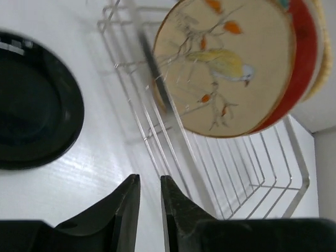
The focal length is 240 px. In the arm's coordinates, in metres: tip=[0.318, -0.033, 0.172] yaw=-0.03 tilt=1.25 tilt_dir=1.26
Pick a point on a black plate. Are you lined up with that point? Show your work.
Black plate: at (11, 115)
Spot straight below the gripper: (58, 196)
Error right in the image ≈ -0.058 m
Error up in the image ≈ 0.081 m
Image right, in the arm's axes = (cos(yaw), sin(yaw)) = (cos(-0.03), sin(-0.03)) = (1.000, -0.030)
Image up, in the arm's axes = (-sin(yaw), cos(yaw)) = (0.030, 1.000)
Move = error right × image right + error up × image up = -0.058 × (1.000, -0.030) + 0.081 × (0.030, 1.000) = (-0.056, 0.083) m
New position = tip + move = (0.318, -0.033) + (-0.056, 0.083) = (0.262, 0.050) m
Distance to move = √((-0.056)² + 0.083²) = 0.100 m
Lined up (within 0.02 m)? 0.100 ≥ 0.02, so no
